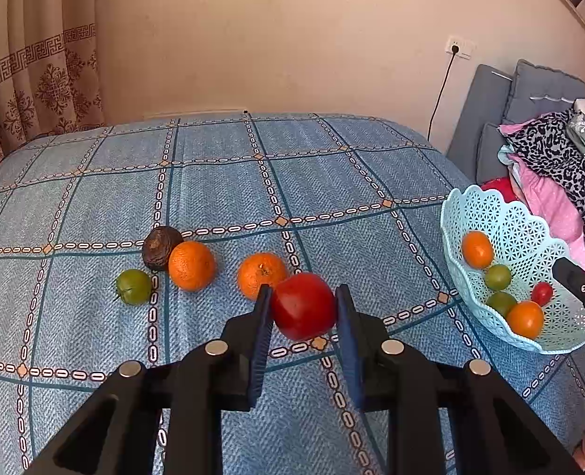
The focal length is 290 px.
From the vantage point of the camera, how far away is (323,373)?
19.4cm

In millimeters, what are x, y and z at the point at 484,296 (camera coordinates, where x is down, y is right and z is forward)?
(62, 193, 241)

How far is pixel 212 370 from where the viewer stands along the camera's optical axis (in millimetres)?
73

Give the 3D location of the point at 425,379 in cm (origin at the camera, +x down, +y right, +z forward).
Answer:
(3.7, 3.4, 6.2)

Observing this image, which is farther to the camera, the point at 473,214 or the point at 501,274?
the point at 473,214

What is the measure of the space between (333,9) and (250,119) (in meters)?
0.773

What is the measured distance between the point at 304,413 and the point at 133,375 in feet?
0.467

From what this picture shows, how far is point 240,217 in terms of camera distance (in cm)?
29.1

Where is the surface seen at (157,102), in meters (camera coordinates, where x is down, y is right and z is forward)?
(-0.513, -0.528, 0.945)

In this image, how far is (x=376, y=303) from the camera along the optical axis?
0.239m

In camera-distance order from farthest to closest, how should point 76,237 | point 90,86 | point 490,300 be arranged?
point 90,86 > point 76,237 > point 490,300

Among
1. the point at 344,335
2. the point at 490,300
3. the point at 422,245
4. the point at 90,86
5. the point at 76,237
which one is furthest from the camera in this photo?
the point at 90,86

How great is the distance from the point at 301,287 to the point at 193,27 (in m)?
1.062

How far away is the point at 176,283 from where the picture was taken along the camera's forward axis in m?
0.215

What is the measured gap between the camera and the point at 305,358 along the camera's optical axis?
0.660 ft

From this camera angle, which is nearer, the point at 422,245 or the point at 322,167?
the point at 422,245

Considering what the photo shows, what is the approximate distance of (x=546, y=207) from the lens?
0.902 meters

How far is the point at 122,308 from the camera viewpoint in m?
0.205

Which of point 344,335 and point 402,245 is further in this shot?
point 402,245

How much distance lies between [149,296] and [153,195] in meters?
0.133

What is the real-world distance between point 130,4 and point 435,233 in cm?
113.1

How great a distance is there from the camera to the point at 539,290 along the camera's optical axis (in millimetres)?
216

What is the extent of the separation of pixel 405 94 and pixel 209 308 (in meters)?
1.317
